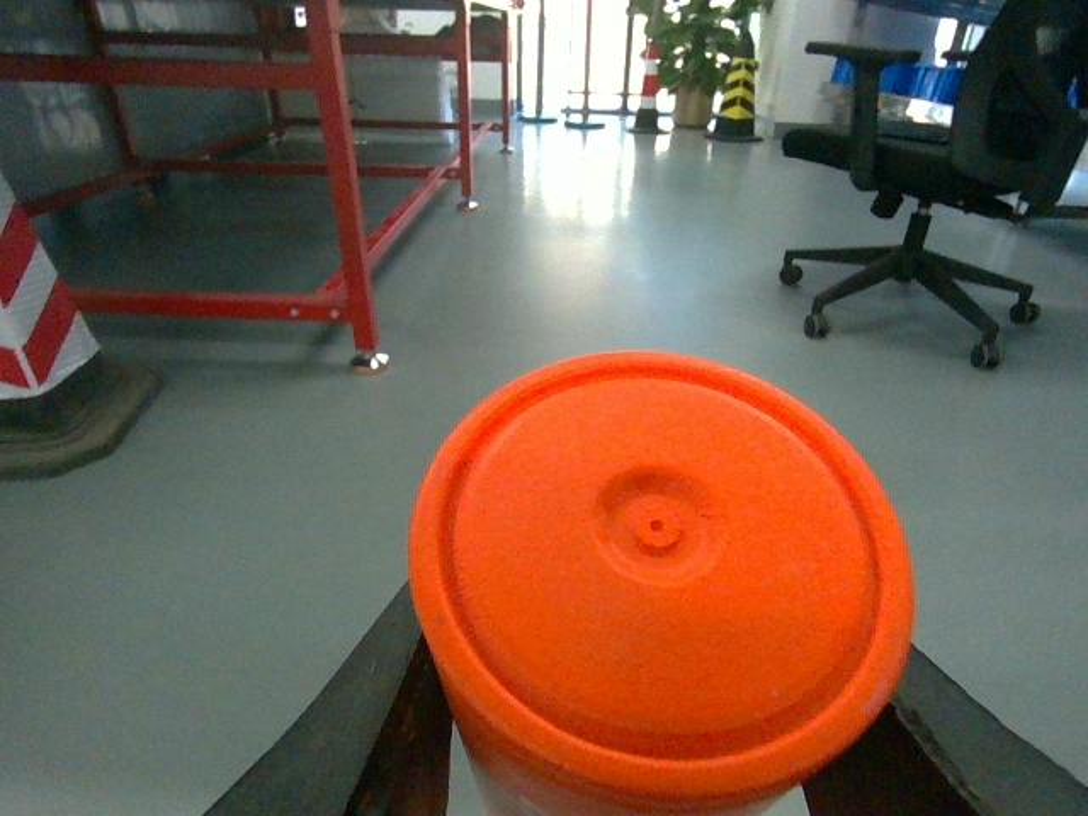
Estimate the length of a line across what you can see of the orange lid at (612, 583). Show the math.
True size ≈ 4.7 cm
Opposite edges: (410, 583), (912, 583)
Size in pixels = 912 − 410 = 502 px
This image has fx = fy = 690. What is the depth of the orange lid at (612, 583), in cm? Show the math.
Depth = focal length × true size / size in pixels = 690 × 4.7 / 502 = 6.5 cm
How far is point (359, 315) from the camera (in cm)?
137.1
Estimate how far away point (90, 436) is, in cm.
114.0
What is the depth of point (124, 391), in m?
1.263
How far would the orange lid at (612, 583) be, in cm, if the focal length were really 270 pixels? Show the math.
Depth = focal length × true size / size in pixels = 270 × 4.7 / 502 = 2.5 cm
